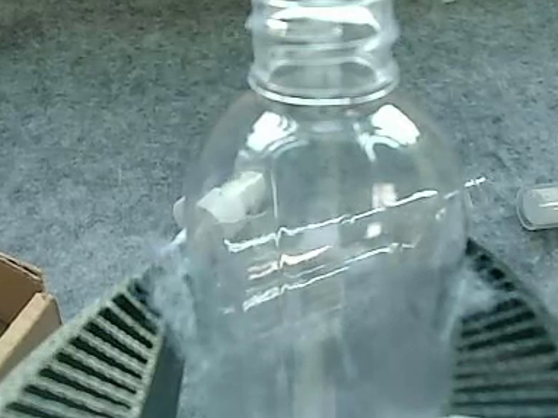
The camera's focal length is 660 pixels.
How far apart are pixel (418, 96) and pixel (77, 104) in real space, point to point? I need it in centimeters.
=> 16.0 centimeters.
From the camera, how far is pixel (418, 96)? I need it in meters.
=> 0.317 meters.
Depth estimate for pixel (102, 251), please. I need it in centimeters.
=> 24.7 centimeters.
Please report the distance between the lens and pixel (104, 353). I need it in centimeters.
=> 10.4 centimeters.
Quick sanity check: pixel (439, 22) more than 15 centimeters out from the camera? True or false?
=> True.
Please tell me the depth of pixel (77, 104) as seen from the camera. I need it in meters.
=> 0.293 meters.
